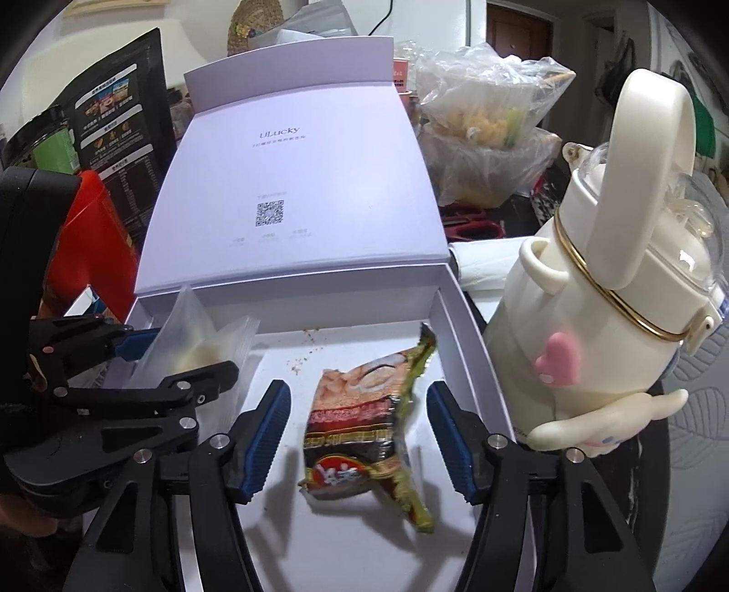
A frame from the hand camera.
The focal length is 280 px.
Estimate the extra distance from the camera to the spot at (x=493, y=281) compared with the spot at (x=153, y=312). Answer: roughly 1.4 inches
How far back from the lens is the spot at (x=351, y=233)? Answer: roughly 6.6 inches
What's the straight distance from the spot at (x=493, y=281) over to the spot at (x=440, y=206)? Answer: roughly 5.3 inches
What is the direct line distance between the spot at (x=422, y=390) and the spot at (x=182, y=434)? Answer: roughly 5.4 inches
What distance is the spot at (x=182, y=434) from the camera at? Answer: roughly 3.1 inches
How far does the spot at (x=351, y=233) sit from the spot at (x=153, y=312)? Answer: roughly 6.2 inches
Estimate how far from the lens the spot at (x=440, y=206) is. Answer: roughly 11.7 inches
